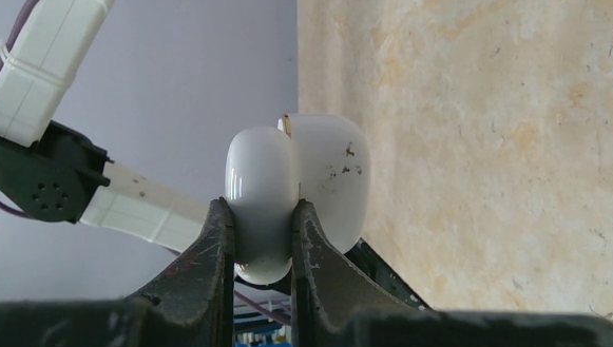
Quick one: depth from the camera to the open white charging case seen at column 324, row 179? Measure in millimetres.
153 millimetres
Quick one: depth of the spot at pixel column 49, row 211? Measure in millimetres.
440 millimetres
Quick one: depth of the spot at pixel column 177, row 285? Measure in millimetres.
80 millimetres
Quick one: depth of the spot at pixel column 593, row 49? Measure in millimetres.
241 millimetres
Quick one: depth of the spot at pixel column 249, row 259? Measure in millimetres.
95 millimetres
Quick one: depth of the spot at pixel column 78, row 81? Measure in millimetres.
753 millimetres
